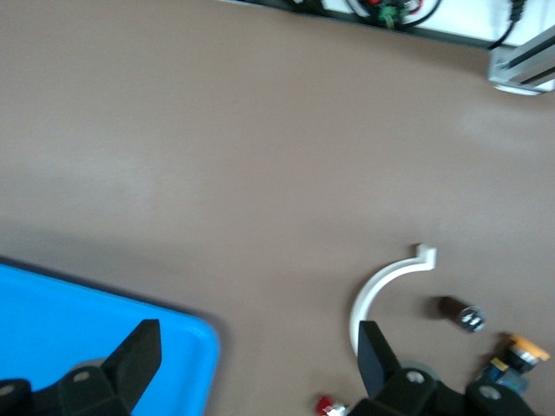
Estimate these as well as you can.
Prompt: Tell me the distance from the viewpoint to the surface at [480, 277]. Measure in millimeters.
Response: I'd estimate 415 millimeters.

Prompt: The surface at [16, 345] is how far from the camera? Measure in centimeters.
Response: Close to 39.3 centimeters.

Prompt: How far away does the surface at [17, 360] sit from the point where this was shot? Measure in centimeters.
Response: About 39.4 centimeters from the camera.

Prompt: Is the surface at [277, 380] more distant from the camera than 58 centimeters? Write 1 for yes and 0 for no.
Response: 0

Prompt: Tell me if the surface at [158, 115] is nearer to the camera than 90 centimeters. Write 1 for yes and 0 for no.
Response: 1

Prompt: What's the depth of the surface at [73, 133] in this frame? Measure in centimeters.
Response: I'd say 39.6 centimeters.

